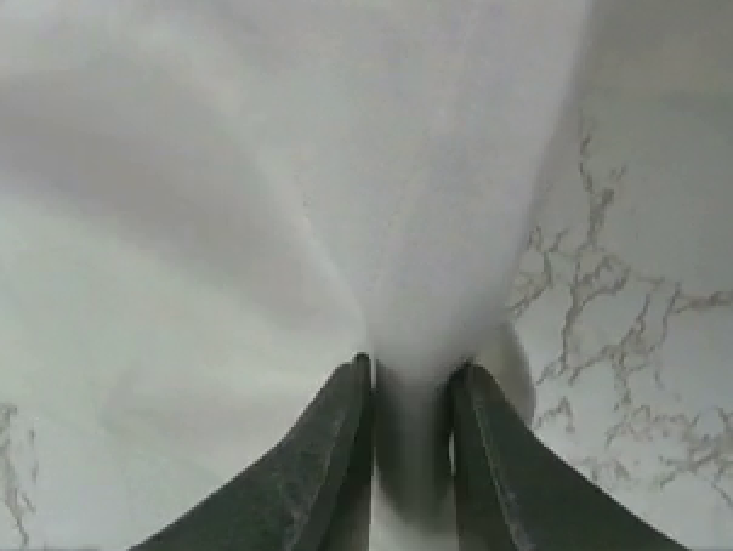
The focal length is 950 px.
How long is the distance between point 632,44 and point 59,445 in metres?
0.225

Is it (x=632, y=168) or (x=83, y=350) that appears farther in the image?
(x=83, y=350)

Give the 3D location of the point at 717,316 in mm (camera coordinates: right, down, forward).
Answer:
(81, 9, 215)

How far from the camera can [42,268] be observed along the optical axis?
0.837ft

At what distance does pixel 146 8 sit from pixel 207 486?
5.60 inches

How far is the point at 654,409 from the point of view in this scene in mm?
224

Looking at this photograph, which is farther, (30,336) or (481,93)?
(30,336)

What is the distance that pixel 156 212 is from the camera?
0.783 feet

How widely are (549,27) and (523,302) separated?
8.6 cm

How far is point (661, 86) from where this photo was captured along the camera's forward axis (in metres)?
0.215

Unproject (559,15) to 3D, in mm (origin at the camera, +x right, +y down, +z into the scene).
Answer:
(35, -47, 168)

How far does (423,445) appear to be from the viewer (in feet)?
0.463

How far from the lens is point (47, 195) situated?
0.822ft

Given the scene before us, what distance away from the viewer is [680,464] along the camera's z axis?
22.3 cm

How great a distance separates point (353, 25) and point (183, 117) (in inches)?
2.40

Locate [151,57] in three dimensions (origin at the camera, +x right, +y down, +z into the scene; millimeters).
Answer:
(-54, -56, 245)

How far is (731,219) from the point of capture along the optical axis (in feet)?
0.690

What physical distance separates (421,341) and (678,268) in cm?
9.8

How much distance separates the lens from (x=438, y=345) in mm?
144

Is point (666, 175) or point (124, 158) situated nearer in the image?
point (666, 175)

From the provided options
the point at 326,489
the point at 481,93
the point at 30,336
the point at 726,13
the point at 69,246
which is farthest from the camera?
the point at 30,336

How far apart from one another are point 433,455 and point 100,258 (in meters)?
0.131

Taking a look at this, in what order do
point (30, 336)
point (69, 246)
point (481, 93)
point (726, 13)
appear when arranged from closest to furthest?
point (481, 93) < point (726, 13) < point (69, 246) < point (30, 336)
